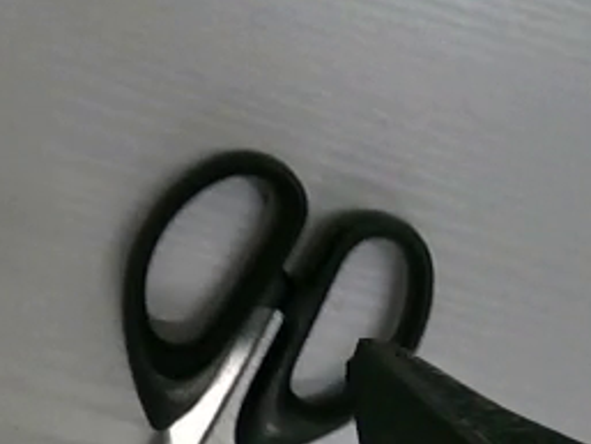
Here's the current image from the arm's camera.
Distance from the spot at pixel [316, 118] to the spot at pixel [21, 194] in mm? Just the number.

61

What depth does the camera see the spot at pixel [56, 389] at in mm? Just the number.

185

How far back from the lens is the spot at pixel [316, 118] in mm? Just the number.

186

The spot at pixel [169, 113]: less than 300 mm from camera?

yes

